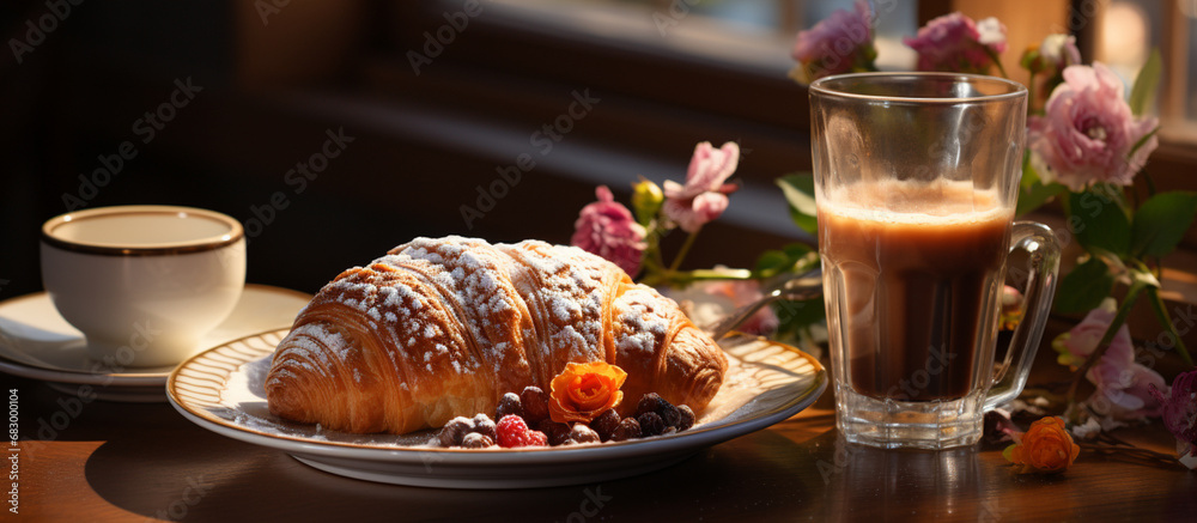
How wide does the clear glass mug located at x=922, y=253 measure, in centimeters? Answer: 8.6
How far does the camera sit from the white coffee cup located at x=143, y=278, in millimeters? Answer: 756
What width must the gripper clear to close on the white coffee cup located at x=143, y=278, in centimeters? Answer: 8.1
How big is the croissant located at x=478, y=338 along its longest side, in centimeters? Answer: 15.3
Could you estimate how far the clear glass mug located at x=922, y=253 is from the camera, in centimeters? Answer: 67.5
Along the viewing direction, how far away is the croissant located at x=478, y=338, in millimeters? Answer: 672
